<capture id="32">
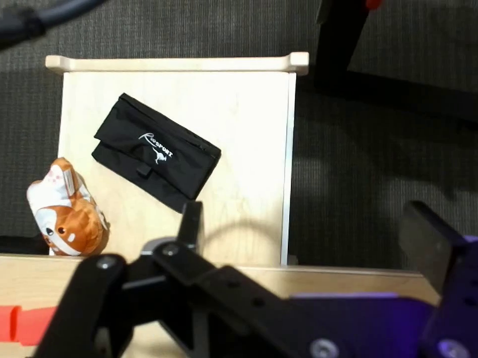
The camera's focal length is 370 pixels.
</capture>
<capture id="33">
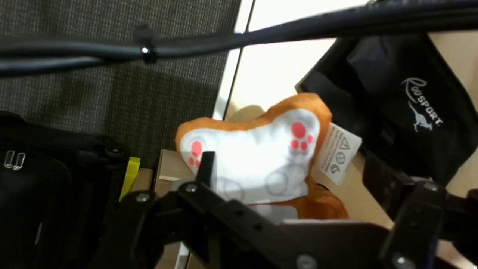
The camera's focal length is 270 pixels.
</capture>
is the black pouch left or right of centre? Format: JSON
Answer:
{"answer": "right"}
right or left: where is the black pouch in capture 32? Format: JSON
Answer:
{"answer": "left"}
